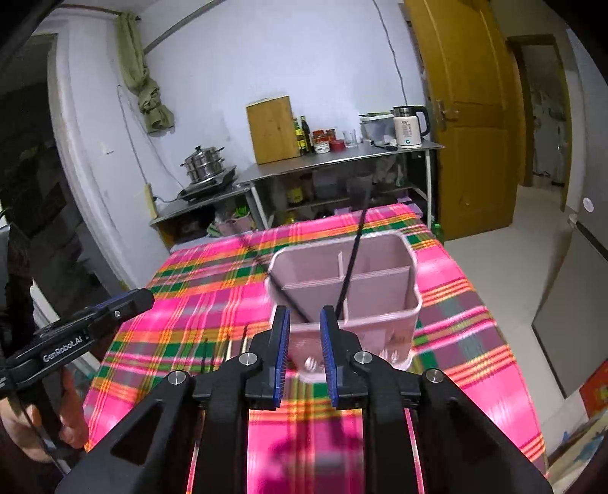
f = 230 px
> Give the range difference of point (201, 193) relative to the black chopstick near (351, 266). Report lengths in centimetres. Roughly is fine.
103 cm
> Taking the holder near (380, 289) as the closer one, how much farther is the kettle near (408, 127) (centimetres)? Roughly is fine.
77 cm
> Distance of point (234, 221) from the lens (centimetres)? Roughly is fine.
132 cm
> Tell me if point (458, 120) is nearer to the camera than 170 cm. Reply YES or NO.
YES
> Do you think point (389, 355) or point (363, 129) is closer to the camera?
point (389, 355)
